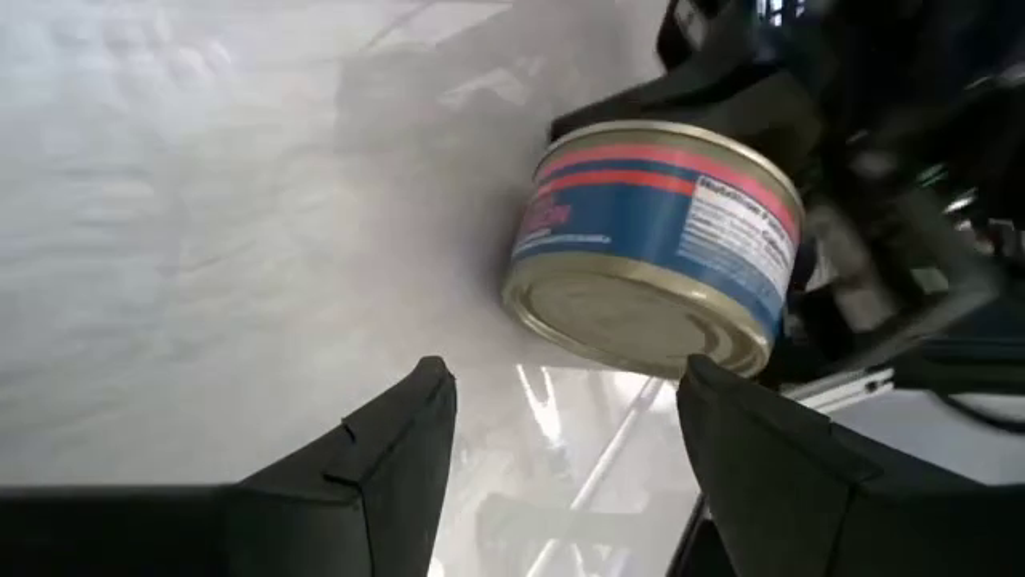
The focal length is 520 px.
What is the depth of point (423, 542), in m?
0.082
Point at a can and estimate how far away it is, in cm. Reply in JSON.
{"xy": [660, 233], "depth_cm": 13.0}
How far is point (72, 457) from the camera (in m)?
0.083
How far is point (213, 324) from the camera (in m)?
0.101
